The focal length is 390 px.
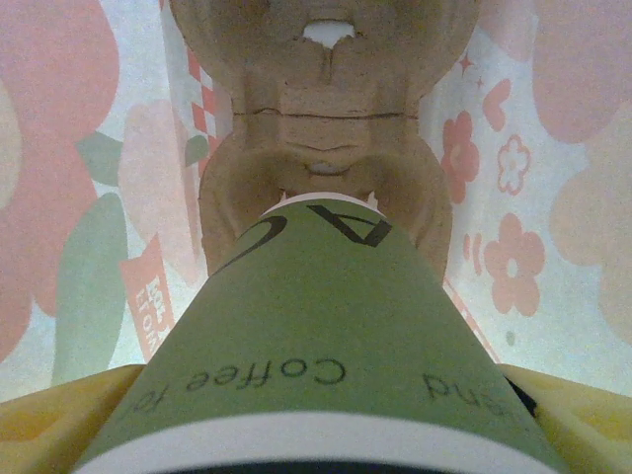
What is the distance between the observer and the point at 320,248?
8.2 centimetres

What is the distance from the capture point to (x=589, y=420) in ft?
0.220

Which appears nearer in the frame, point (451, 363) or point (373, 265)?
point (451, 363)

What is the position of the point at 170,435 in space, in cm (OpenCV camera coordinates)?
(-1.7, 2.4, 4.6)

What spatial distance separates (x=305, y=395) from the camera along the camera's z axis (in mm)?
47

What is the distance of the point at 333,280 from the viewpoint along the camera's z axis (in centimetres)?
7.1

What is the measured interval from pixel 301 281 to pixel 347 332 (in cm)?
1.6

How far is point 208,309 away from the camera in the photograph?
7.1 cm

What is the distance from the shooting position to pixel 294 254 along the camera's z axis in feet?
0.264

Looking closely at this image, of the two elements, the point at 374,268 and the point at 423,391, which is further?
the point at 374,268

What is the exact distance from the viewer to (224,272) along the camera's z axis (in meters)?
0.084

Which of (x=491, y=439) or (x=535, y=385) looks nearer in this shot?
(x=491, y=439)

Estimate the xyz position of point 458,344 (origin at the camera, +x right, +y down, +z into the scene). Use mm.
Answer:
(24, 17, 63)

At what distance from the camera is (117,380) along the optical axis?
8.0 centimetres

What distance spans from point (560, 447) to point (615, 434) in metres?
0.011

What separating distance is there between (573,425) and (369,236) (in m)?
0.051

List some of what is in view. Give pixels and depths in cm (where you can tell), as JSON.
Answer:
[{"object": "brown pulp carrier", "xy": [316, 118]}, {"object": "takeout coffee", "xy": [316, 326], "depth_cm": 5.9}]
